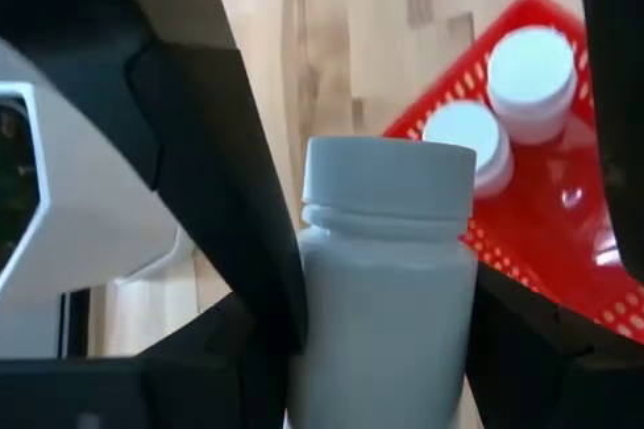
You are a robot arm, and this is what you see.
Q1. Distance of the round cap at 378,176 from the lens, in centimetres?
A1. 8.3cm

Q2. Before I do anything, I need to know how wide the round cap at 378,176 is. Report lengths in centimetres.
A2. 1.5cm

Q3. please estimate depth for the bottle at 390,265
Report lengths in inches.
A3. 3.2in

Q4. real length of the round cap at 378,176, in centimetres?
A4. 3.5cm

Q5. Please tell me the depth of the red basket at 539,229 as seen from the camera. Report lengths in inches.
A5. 9.8in

